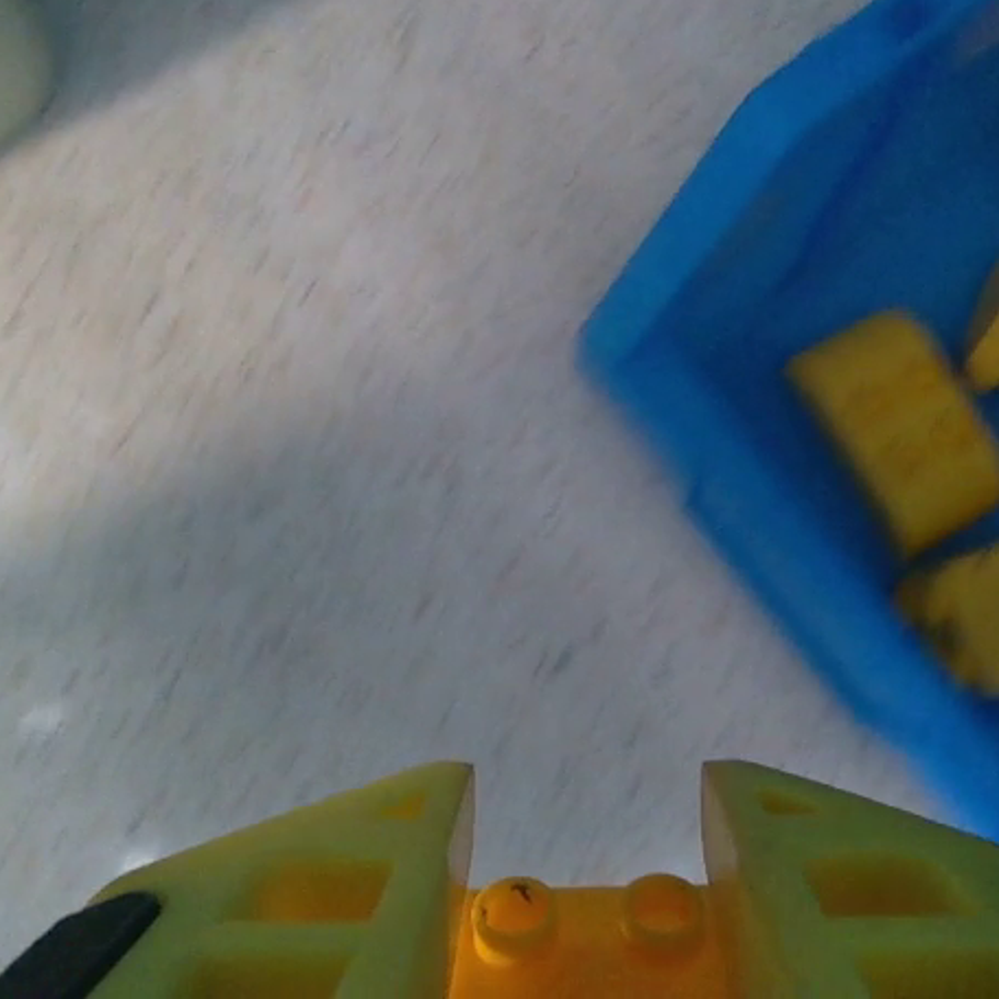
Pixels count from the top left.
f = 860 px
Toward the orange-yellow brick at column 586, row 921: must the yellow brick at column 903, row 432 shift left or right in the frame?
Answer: left
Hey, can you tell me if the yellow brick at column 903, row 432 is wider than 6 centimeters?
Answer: no
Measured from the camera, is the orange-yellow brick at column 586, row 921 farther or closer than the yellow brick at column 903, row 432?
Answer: closer
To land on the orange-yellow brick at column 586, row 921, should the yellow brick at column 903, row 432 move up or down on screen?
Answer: down
